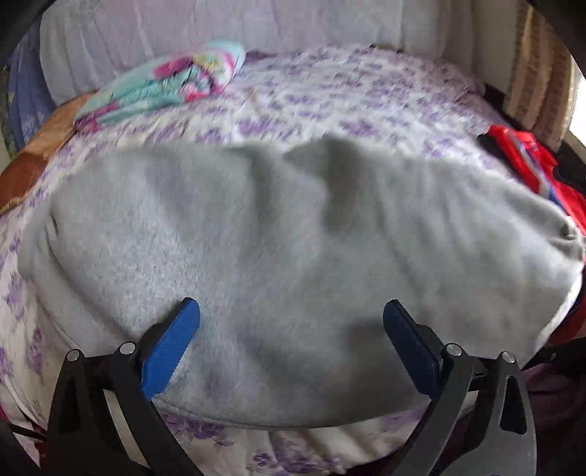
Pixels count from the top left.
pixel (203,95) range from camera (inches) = 14.8
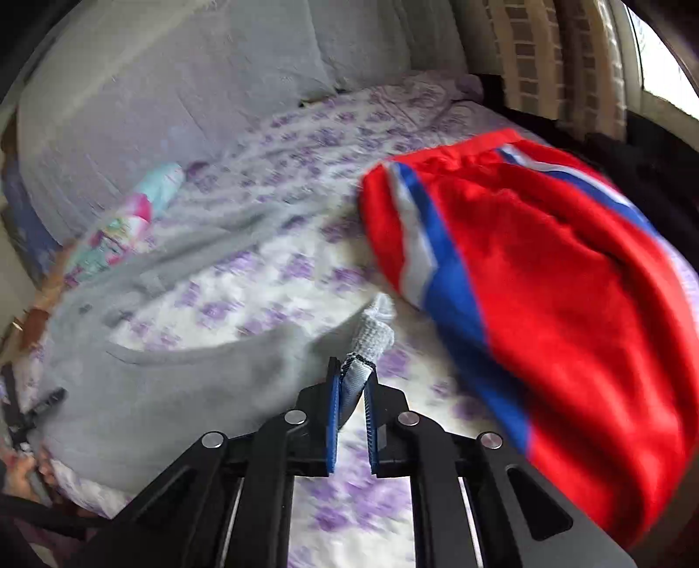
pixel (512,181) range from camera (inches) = 7.1
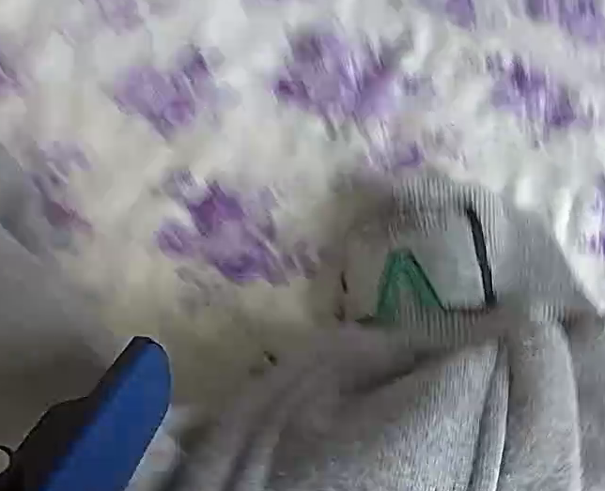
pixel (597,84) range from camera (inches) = 10.8
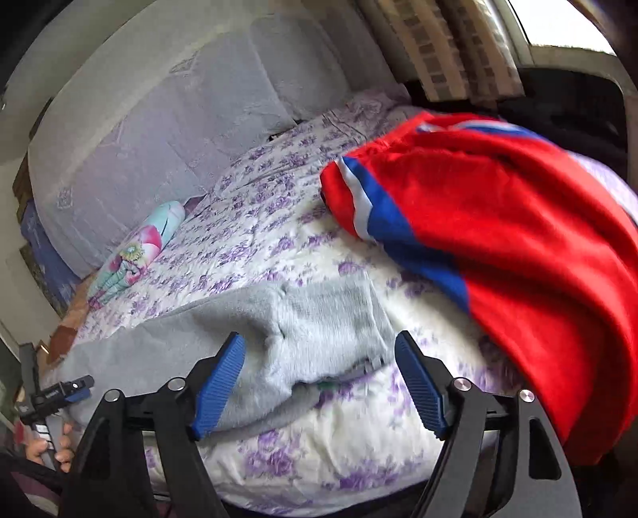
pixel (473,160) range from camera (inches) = 6.7
